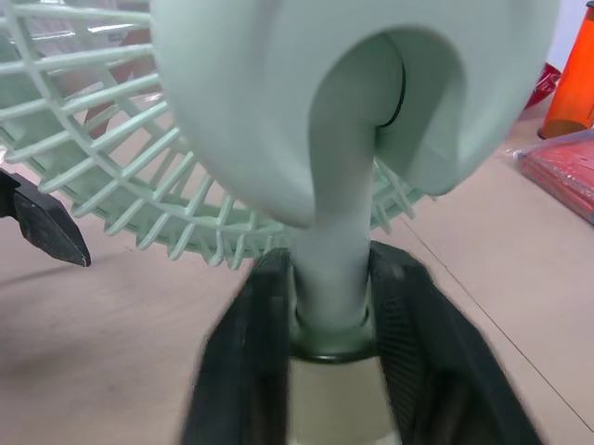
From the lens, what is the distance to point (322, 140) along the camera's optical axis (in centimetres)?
6.0

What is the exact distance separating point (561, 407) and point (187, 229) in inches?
7.83

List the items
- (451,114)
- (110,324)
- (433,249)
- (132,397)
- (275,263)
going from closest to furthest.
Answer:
(451,114)
(275,263)
(132,397)
(110,324)
(433,249)

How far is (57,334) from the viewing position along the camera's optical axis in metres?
0.220

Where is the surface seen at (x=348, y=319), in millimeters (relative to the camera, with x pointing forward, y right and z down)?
(90, 12, 23)

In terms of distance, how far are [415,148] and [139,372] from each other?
196mm

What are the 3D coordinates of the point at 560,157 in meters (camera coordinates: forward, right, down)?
(0.320, 0.233, -0.062)

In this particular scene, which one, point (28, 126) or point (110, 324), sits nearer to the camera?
point (28, 126)

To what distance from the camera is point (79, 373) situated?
0.198 m

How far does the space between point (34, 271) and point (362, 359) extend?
27.6 centimetres

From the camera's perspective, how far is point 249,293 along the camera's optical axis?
69 mm

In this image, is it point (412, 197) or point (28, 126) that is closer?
point (28, 126)

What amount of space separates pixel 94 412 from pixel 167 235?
148mm

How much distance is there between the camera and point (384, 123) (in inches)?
2.51

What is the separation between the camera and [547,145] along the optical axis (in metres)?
0.339

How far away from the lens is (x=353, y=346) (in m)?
0.087

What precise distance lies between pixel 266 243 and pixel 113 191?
0.038 m

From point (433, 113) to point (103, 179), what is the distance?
6.5 cm

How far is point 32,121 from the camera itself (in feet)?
0.219

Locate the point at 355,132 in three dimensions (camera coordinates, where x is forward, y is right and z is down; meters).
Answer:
(0.062, 0.010, -0.016)

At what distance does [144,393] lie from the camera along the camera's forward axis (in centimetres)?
18.8

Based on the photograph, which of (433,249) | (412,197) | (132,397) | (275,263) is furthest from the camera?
(433,249)

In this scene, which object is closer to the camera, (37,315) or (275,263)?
(275,263)
